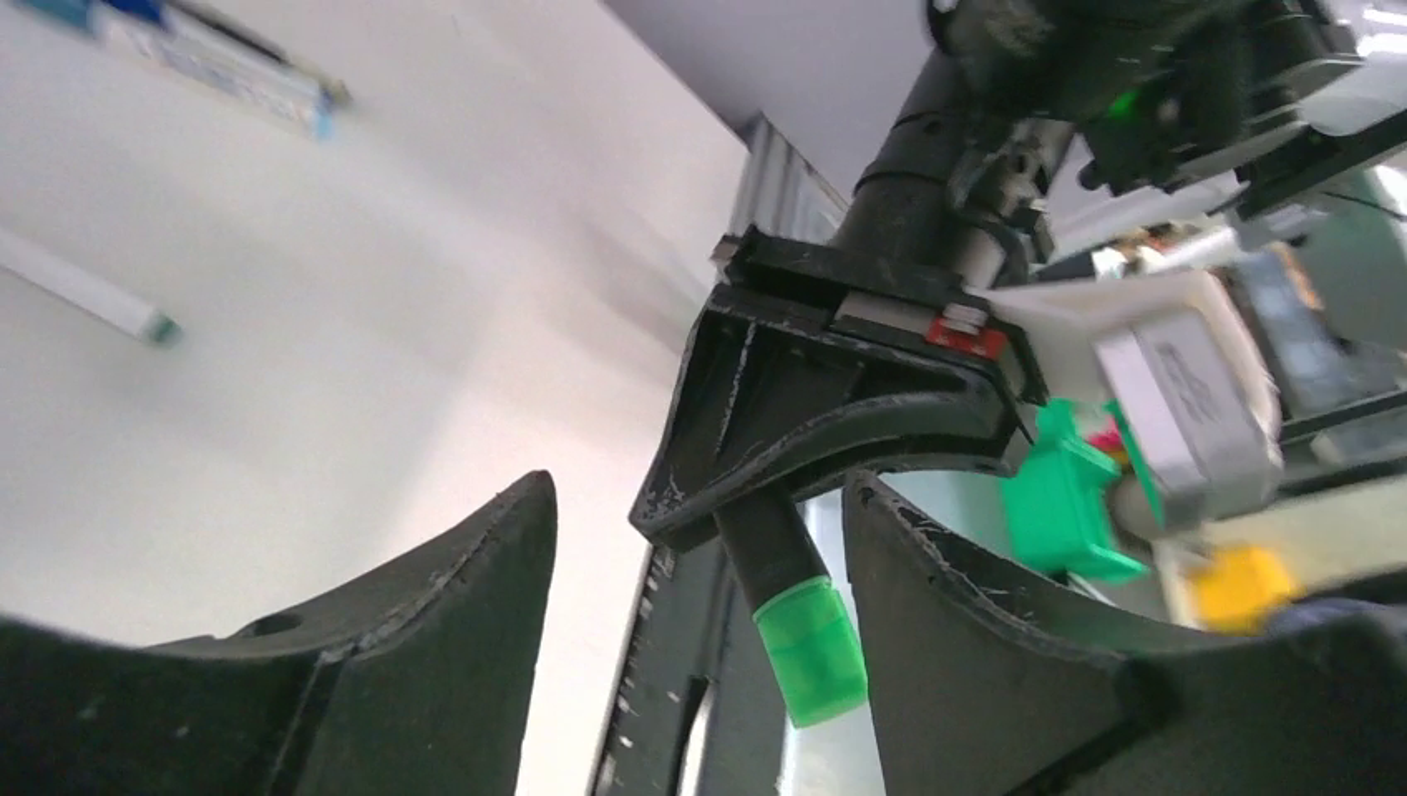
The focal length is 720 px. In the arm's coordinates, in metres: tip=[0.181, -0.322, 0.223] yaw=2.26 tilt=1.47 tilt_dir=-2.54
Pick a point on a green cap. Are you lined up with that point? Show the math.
Green cap: pixel (803, 621)
Going straight down, the gripper lands at: (354, 657)
Offset right in the image ≈ 0.065 m
Offset up in the image ≈ -0.011 m (measured parallel to the ground, though from here the point appears above the landing spot)
Image right, in the arm's axes = (cos(yaw), sin(yaw)) = (cos(2.26), sin(2.26)) = (-0.636, 0.772)
Image up, in the arm's axes = (-sin(yaw), cos(yaw)) = (-0.772, -0.636)
Move = offset right * image right + offset up * image up = 0.065 * (-0.636, 0.772) + (-0.011) * (-0.772, -0.636) = (-0.033, 0.057) m
Target = tip + move = (0.181, -0.322) + (-0.033, 0.057) = (0.148, -0.265) m
Distance to move = sqrt((-0.033)^2 + 0.057^2) = 0.066 m
Lined up (within 0.02 m)? 0.066 >= 0.02, so no
